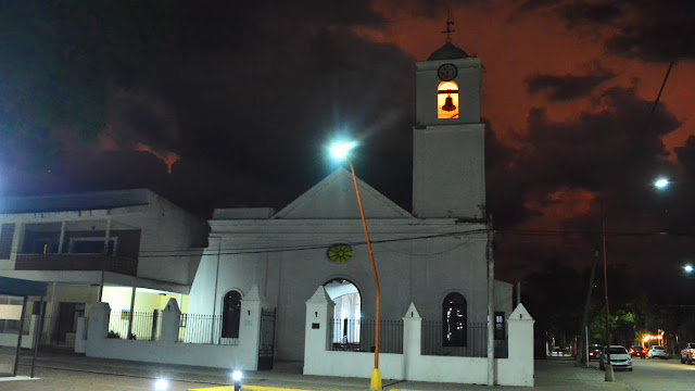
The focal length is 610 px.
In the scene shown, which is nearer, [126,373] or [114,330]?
[126,373]

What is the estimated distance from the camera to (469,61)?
2812 centimetres

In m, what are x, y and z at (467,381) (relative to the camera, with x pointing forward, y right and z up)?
(20.02, 3.94, -6.11)

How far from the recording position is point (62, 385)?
15883 millimetres

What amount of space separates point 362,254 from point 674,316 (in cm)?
6750

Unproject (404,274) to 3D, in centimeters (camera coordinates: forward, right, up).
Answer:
(2761, 258, -356)

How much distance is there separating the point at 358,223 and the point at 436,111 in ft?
21.0

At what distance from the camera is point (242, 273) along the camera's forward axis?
29.5m

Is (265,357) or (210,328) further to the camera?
(210,328)

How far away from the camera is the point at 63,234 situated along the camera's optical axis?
30.3m

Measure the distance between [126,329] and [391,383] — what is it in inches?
707

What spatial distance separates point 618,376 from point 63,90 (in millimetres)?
25376

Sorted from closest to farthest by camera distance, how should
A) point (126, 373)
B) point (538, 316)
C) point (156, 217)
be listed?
point (126, 373), point (156, 217), point (538, 316)

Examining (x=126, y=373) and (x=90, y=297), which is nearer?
(x=126, y=373)

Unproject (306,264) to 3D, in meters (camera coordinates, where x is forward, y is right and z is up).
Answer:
(28.80, -1.92, -3.25)

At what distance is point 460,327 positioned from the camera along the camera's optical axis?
1048 inches

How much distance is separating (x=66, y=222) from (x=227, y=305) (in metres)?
10.1

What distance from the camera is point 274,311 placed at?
24781mm

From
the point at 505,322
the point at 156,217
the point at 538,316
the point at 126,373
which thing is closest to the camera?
the point at 126,373

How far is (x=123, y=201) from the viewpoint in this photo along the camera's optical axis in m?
31.7

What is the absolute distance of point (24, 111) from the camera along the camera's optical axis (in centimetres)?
1316

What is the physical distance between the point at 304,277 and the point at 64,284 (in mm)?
12562

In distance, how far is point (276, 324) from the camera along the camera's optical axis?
28.1 meters
